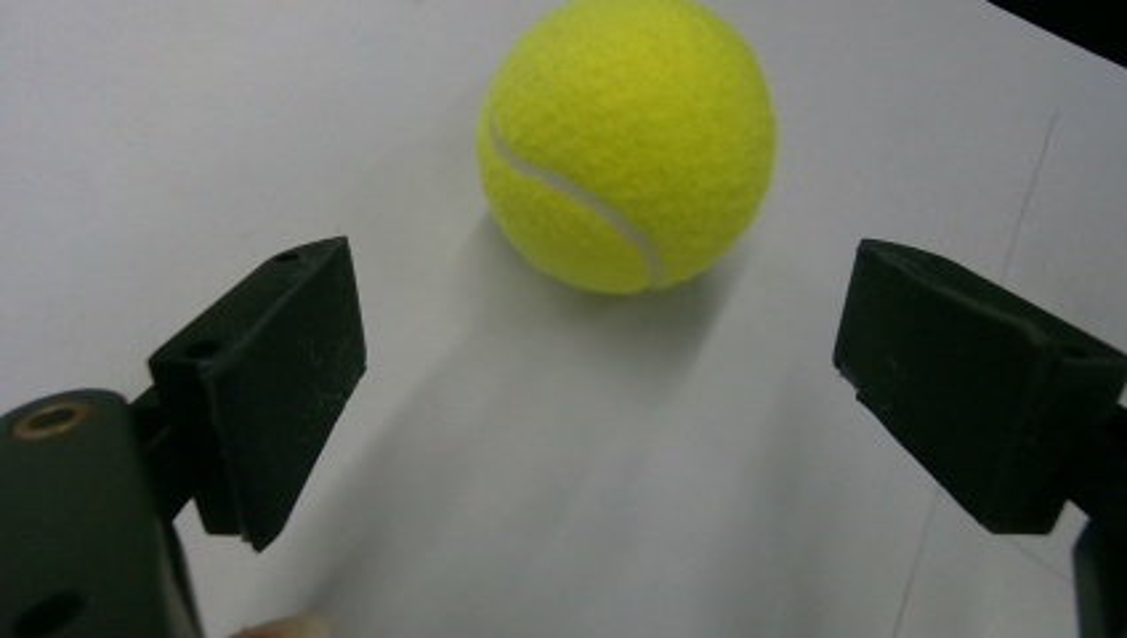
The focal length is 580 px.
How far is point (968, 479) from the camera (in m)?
0.075
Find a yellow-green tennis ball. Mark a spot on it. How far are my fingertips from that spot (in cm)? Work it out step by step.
Where the fingertips would meet: pixel (588, 294), depth: about 10.8 cm
Yellow-green tennis ball: pixel (628, 123), depth: about 10.5 cm
Forward = object depth - fingertip depth = 10.5 - 10.8 = -0.3 cm
Right of the fingertips: about 0.7 cm
Down from the fingertips: about -3.1 cm
Distance = sqrt(forward^2 + right^2 + down^2) = sqrt((-0.3)^2 + 0.7^2 + (-3.1)^2) = 3.2 cm
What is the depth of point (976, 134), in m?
0.217
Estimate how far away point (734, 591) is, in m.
0.123
